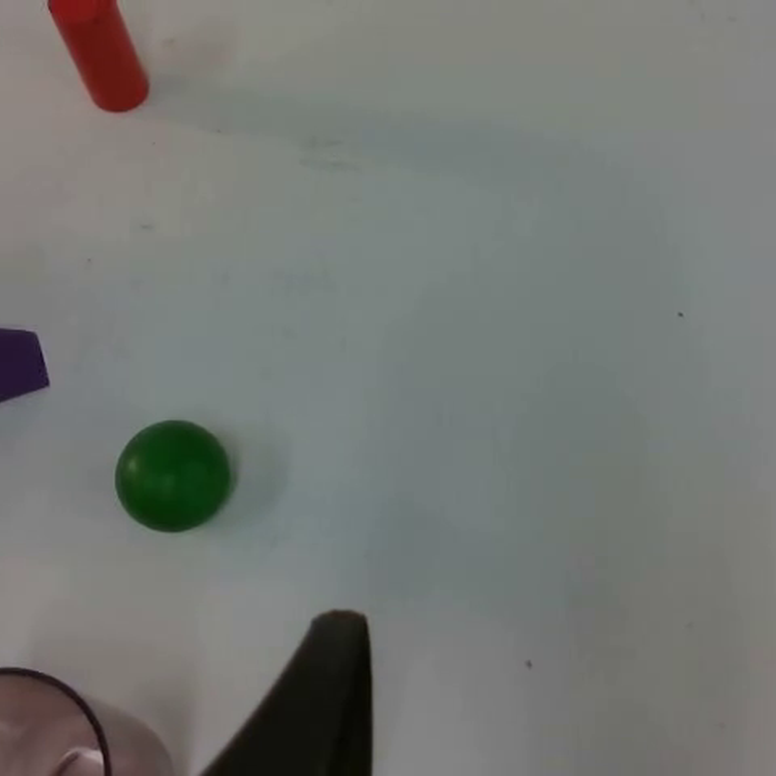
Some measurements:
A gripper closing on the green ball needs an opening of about 43 mm.
